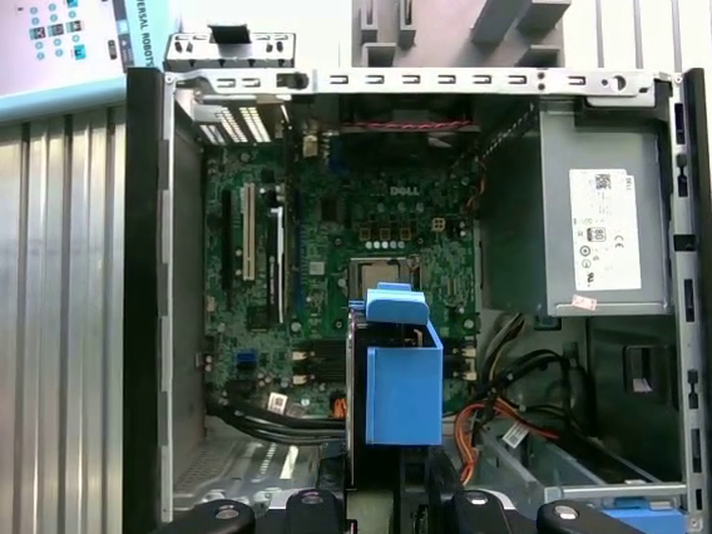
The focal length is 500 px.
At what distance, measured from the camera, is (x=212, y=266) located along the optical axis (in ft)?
1.459

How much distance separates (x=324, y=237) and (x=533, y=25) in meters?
0.287

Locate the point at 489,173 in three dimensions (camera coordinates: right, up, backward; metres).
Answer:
(0.117, 0.082, -0.431)

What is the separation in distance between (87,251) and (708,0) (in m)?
0.657

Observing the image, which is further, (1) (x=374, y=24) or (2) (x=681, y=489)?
(1) (x=374, y=24)

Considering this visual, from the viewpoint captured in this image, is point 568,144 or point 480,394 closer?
point 568,144

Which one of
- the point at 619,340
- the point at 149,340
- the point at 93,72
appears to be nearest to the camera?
the point at 149,340

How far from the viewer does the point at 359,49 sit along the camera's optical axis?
471mm

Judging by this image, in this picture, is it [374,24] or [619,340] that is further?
[374,24]

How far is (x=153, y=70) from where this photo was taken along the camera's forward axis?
29.8 centimetres

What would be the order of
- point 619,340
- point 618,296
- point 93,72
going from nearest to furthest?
1. point 618,296
2. point 619,340
3. point 93,72

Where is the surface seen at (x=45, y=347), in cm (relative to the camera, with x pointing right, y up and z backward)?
(-28.7, -7.5, -45.6)

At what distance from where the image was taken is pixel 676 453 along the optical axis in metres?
0.315

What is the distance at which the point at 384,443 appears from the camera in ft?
0.419

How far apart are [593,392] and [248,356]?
0.312 metres

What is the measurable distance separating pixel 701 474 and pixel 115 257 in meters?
0.482

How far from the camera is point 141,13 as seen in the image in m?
0.436

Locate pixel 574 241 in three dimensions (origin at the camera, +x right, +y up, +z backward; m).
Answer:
(0.139, 0.016, -0.313)

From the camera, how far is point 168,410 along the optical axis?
290mm

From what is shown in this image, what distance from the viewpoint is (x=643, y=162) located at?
1.041 feet

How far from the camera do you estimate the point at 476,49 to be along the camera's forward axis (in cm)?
47.5

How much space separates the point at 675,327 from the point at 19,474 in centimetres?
55.2

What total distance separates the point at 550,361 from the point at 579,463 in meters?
0.109
